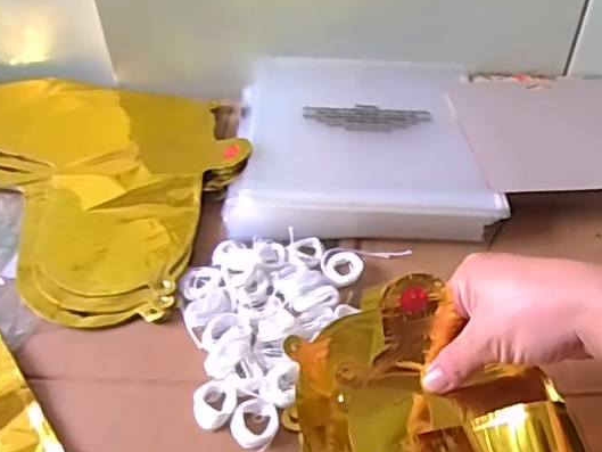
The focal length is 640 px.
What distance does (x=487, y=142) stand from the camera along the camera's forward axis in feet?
1.870

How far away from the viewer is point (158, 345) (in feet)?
1.496

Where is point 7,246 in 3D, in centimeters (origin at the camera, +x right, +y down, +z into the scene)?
(-22.2, 1.5, 51.9)

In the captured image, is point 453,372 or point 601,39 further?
point 601,39

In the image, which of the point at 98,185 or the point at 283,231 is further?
the point at 98,185

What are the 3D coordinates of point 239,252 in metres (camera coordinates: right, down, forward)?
(-0.046, 0.020, 0.506)

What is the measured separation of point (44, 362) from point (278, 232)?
0.181m

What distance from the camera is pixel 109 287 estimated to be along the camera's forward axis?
0.479m

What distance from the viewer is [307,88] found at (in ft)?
2.012

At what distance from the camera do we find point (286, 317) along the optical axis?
451 mm

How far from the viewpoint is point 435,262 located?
496 millimetres

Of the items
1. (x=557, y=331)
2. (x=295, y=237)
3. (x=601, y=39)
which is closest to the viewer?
(x=557, y=331)

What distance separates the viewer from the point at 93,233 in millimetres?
515

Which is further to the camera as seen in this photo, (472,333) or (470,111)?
(470,111)

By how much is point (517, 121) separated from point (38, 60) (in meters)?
0.505

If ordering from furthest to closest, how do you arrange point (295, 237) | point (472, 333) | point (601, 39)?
point (601, 39) > point (295, 237) > point (472, 333)

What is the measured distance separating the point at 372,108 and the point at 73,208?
0.274 metres

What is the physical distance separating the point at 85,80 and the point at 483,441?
1.837 feet

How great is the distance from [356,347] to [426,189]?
16.4 cm

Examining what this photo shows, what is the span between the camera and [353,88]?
0.618 meters

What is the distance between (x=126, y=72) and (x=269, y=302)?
32.9 centimetres

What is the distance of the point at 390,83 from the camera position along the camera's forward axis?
0.621m

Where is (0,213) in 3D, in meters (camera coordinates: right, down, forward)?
(-0.238, -0.011, 0.545)
